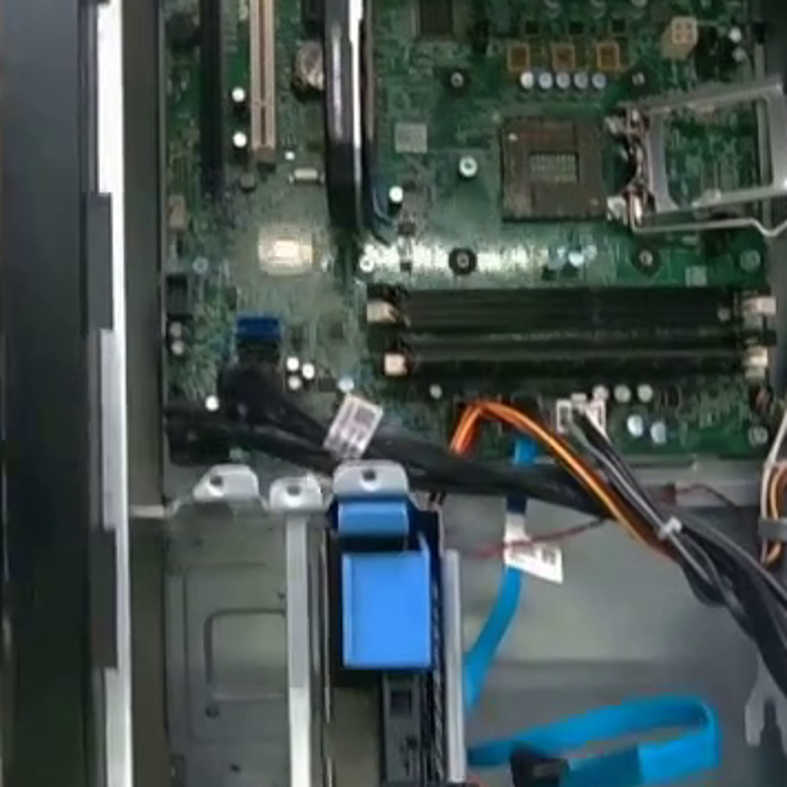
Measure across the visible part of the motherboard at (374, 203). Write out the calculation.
True span ≈ 21.4 cm
Edges: (166, 203), (710, 203)
Span in pixels = 710 − 166 = 544 px
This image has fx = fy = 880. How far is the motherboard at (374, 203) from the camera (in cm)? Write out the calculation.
Depth = focal length × true span ÷ span in pixels = 880 × 21.4 ÷ 544 = 34.6 cm
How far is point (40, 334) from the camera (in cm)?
19.2
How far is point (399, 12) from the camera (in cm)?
35.8
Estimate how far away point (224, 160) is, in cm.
34.7
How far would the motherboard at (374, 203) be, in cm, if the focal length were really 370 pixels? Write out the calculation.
Depth = focal length × true span ÷ span in pixels = 370 × 21.4 ÷ 544 = 14.6 cm
